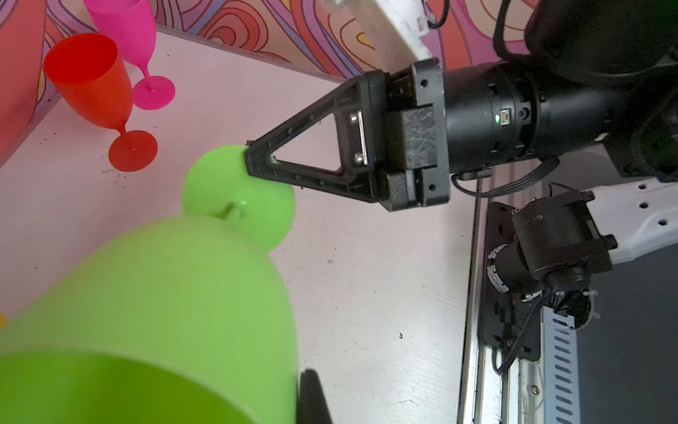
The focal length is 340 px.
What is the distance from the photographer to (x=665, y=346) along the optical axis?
49.8 centimetres

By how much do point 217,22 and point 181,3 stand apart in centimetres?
7.8

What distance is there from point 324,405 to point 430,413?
39.1 centimetres

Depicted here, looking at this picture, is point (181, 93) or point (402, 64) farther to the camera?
point (181, 93)

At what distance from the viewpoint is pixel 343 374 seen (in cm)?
41.3

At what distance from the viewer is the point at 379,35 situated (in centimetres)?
19.3

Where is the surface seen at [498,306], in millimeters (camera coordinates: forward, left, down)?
(478, -200, 113)

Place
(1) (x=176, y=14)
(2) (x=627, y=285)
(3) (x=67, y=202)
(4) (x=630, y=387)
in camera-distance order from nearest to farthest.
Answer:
(3) (x=67, y=202), (4) (x=630, y=387), (2) (x=627, y=285), (1) (x=176, y=14)

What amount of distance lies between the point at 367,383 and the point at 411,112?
1.122ft

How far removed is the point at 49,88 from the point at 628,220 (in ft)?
2.696

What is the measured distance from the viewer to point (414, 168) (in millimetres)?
171

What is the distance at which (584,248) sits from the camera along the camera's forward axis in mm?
369

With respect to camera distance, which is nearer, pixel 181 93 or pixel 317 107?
pixel 317 107

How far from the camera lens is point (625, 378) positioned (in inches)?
18.58

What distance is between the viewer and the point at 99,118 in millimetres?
382

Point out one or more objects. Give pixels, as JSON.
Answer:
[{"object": "green glass", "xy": [140, 325]}]

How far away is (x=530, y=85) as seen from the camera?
196 millimetres

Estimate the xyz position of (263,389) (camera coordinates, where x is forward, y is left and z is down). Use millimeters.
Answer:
(67, 15, 33)
